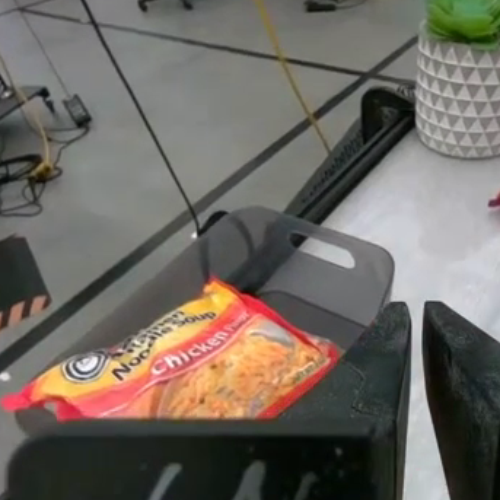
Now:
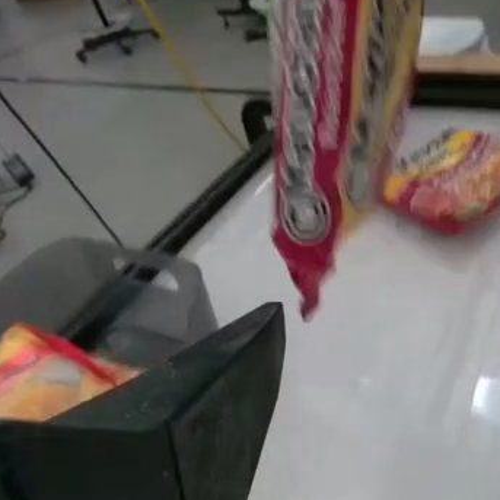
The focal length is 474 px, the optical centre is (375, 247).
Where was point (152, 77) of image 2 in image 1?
[211, 36]
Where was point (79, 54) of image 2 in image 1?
[140, 3]
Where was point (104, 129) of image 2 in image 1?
[161, 81]
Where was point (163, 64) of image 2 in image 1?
[223, 24]
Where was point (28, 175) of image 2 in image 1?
[86, 117]
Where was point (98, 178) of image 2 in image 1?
[153, 129]
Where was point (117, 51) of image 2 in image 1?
[178, 5]
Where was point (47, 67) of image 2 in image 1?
[109, 12]
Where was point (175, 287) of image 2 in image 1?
[350, 266]
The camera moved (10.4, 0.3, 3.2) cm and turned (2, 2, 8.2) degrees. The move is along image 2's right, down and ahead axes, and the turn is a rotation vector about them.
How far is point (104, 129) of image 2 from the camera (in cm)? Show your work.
Match in image 1: (161, 81)
Lens distortion: small
Corrected for the turn = (161, 81) rotated by (-2, -2, -8.2) degrees = (123, 130)
Parallax in x = 123 - 104 = 19 px
Pixels from centre = 123 - 375 = -252 px
Depth = (focal length · move right - pixels from centre · move ahead) / parallax = (474 · 10.4 - (-252) · 3.2) / 19 = (4929.6 - (-806.4)) / 19 = 5736 / 19 = 301.9 cm
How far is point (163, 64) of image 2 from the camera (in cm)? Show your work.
Match in image 1: (223, 24)
Lens distortion: small
Corrected for the turn = (223, 24) rotated by (-2, -2, -8.2) degrees = (178, 66)
Parallax in x = 178 - 163 = 15 px
Pixels from centre = 178 - 375 = -197 px
Depth = (focal length · move right - pixels from centre · move ahead) / parallax = (474 · 10.4 - (-197) · 3.2) / 15 = (4929.6 - (-630.4)) / 15 = 5560 / 15 = 370.7 cm
